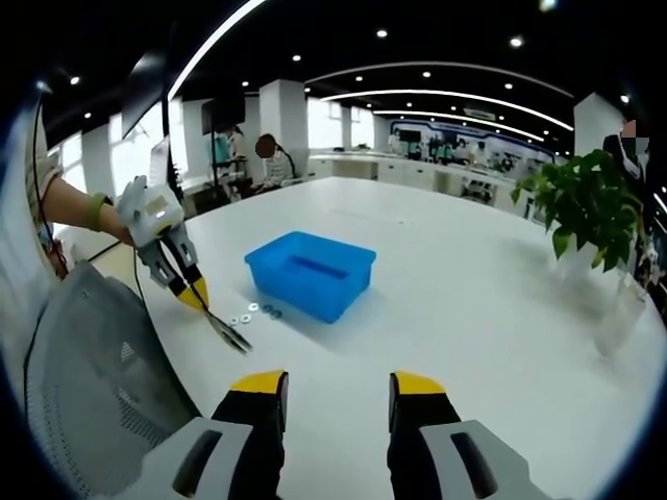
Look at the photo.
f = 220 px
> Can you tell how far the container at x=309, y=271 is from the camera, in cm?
Roughly 37.0cm.
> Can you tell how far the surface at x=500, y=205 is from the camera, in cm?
Roughly 198.6cm.
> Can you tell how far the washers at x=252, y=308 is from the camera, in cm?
Roughly 29.3cm.
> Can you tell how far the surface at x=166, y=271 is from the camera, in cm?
Roughly 22.9cm.
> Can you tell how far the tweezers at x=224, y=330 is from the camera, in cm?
Roughly 25.5cm.
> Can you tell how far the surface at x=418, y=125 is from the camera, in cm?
Roughly 492.9cm.
